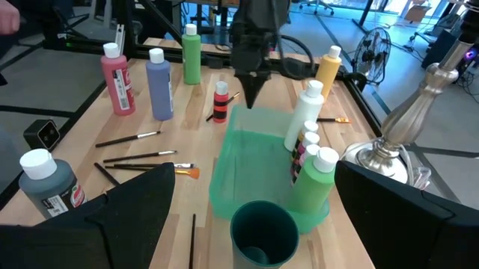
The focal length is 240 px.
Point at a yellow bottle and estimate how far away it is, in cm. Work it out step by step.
Location: (330, 63)
Opposite edges: (318, 69), (335, 76)
Apparent size = sqrt((335 - 318)^2 + (76 - 69)^2) = 18 px
Actual size: about 5.0 cm
Distance from the camera = focal length * actual size / apparent size = 240 * 5.0 / 18 = 66.7 cm
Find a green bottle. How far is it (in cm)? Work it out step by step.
Location: (191, 38)
Opposite edges: (191, 24), (191, 84)
Apparent size = 84 - 24 = 60 px
Actual size: about 16.3 cm
Distance from the camera = focal length * actual size / apparent size = 240 * 16.3 / 60 = 65.2 cm
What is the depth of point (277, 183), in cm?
47.5
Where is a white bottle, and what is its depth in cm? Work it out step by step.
Location: (310, 101)
Opposite edges: (294, 111), (315, 120)
Apparent size = sqrt((315 - 294)^2 + (120 - 111)^2) = 23 px
Actual size: about 4.5 cm
Distance from the camera = focal length * actual size / apparent size = 240 * 4.5 / 23 = 47.0 cm
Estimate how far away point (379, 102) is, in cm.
245.7
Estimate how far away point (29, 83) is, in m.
2.11
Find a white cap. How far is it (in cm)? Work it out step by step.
Location: (37, 161)
Opposite edges: (30, 150), (45, 177)
Apparent size = sqrt((45 - 30)^2 + (177 - 150)^2) = 31 px
Actual size: about 3.3 cm
Distance from the camera = focal length * actual size / apparent size = 240 * 3.3 / 31 = 25.5 cm
